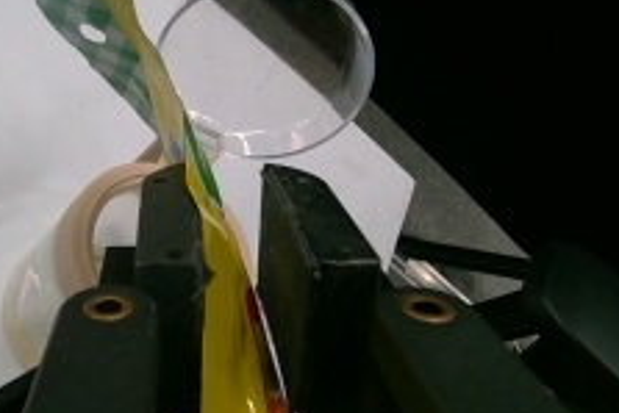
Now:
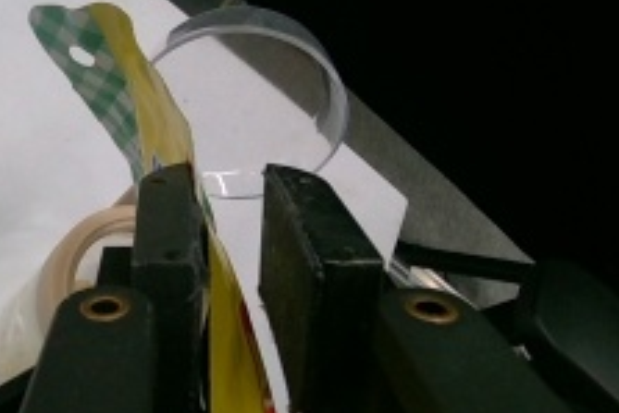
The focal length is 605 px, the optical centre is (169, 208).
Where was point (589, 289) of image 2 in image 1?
[596, 271]
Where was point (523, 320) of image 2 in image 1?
[531, 299]
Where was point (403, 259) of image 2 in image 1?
[404, 252]
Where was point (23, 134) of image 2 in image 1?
[37, 96]
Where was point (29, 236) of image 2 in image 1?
[41, 198]
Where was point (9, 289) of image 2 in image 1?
[21, 249]
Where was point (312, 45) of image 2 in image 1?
out of view
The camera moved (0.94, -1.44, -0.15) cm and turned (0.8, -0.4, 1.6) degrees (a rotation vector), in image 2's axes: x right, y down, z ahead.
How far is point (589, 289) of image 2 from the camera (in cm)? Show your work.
Match in image 1: (596, 271)
Lens distortion: small
With the camera's turn undone = (596, 271) rotated by (-0.8, 0.4, -1.6) degrees = (605, 268)
Parallax in y = 268 − 289 = -21 px
Pixels from centre = 268 − 208 = 60 px
Depth = (focal length × move down − pixels from centre × move ahead) / parallax = (605 × (-1.44) − 60 × (-0.15)) / (-21) = (-871.2 − (-9)) / (-21) = -862.2 / (-21) = 41.1 cm
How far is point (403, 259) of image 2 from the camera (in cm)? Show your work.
Match in image 1: (404, 252)
Lens distortion: small
With the camera's turn undone = (404, 252) rotated by (-0.8, 0.4, -1.6) degrees = (410, 254)
Parallax in x = 410 − 403 = 7 px, too small to triangulate
Depth ≈ 152.4 cm
